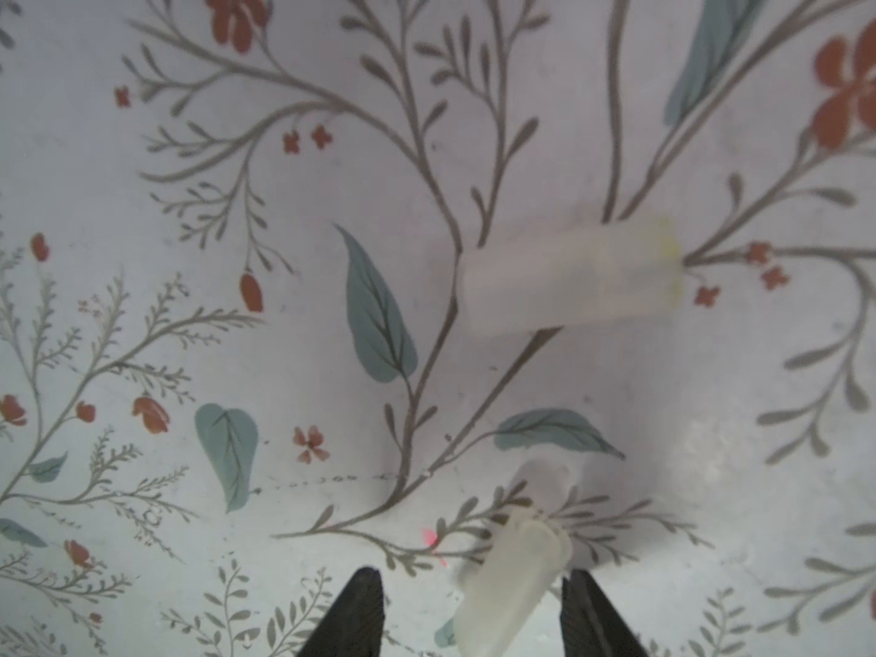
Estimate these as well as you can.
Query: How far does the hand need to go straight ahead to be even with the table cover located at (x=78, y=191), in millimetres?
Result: 42 mm
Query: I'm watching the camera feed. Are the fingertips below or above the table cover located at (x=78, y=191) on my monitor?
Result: below
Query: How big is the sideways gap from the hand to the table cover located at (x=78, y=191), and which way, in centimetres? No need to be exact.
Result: 10 cm left
